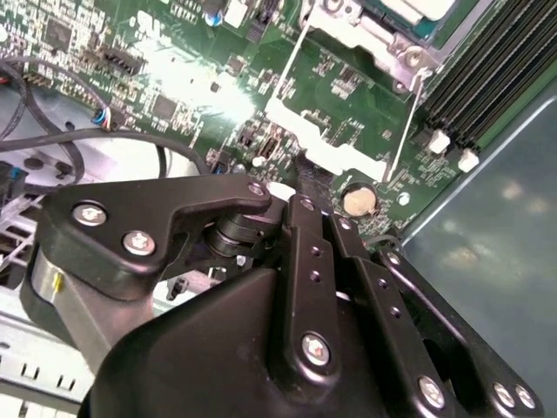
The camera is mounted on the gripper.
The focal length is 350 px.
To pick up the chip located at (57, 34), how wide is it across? 1.2 centimetres.
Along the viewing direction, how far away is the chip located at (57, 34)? 16.6 centimetres.
